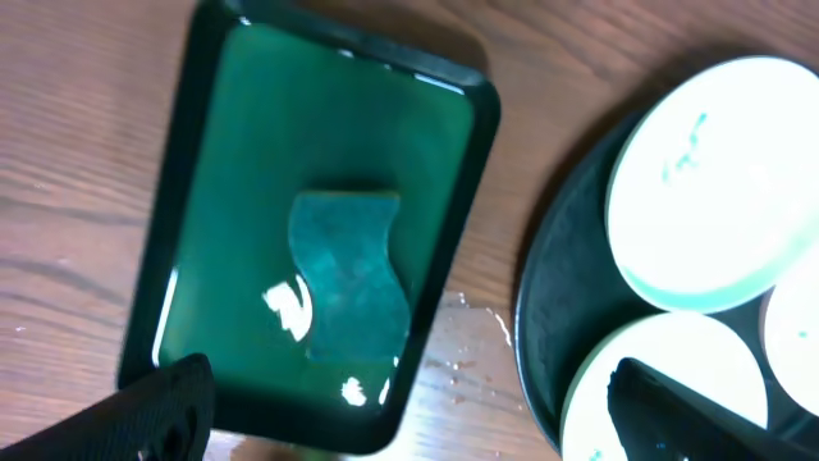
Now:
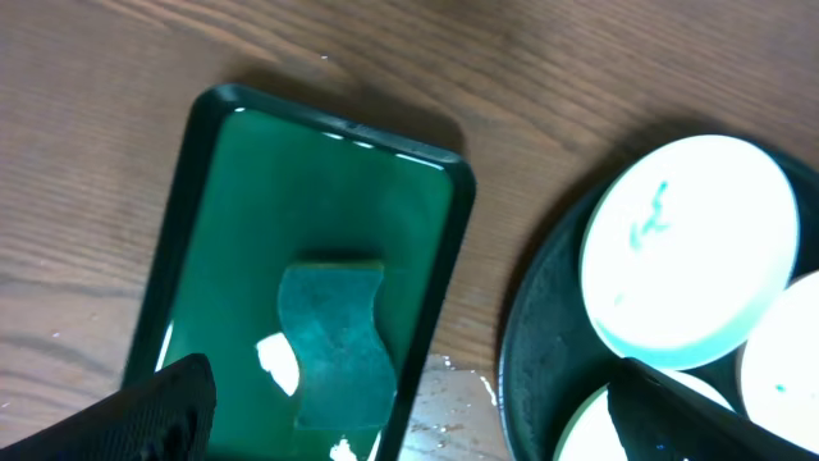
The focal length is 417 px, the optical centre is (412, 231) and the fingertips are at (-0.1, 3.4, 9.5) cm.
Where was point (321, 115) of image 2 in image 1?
[333, 29]
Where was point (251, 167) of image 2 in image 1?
[258, 87]
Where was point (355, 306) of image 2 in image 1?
[369, 237]
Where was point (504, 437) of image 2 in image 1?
[518, 374]
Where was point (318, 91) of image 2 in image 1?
[330, 2]
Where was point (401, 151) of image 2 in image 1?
[419, 72]
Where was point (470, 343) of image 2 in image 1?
[486, 281]
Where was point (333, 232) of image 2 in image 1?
[346, 160]
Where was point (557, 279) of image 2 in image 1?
[580, 217]
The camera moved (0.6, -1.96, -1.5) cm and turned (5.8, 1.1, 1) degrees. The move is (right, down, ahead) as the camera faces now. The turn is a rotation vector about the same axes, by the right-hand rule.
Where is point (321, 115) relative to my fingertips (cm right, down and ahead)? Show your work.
Match in image 1: (333, 29)
Lens distortion: small
With the camera's turn undone = (333, 29) rotated by (-5.8, -1.1, -1) degrees = (325, 80)
Disparity in y = 80 − 115 = -35 px
Pixels from centre = 80 − 231 = -151 px
Depth = (focal length × move down − pixels from centre × move ahead) ÷ disparity = (417 × (-1.96) − (-151) × (-1.5)) ÷ (-35) = (-817.32 − 226.5) ÷ (-35) = -1043.82 ÷ (-35) = 29.8 cm
Right of the camera = (x − centre x) × depth ÷ focal length = (321 − 412) × 29.8 ÷ 417 = -6.5 cm
Down from the camera = (y − centre y) × depth ÷ focal length = (115 − 231) × 29.8 ÷ 417 = -8.3 cm
Offset = (right, down, depth) − fingertips = (-6.5, -8.3, 29.8) − (-0.1, 3.4, 9.5) = (-6.4, -11.7, 20.3) cm
Would closing now pinch that exact spot? no
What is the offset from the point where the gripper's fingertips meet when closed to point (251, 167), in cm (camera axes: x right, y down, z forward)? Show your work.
Match in image 1: (258, 87)
Lens distortion: small
With the camera's turn undone = (258, 87) rotated by (-5.8, -1.1, -1) degrees = (251, 135)
Disparity in y = 135 − 167 = -32 px
Pixels from centre = 135 − 231 = -96 px
Depth = (focal length × move down − pixels from centre × move ahead) ÷ disparity = (417 × (-1.96) − (-96) × (-1.5)) ÷ (-32) = (-817.32 − 144) ÷ (-32) = -961.32 ÷ (-32) = 30.0 cm
Right of the camera = (x − centre x) × depth ÷ focal length = (251 − 412) × 30.0 ÷ 417 = -11.6 cm
Down from the camera = (y − centre y) × depth ÷ focal length = (167 − 231) × 30.0 ÷ 417 = -4.6 cm
Offset = (right, down, depth) − fingertips = (-11.6, -4.6, 30.0) − (-0.1, 3.4, 9.5) = (-11.5, -8.0, 20.5) cm
Would closing now pinch that exact spot? no
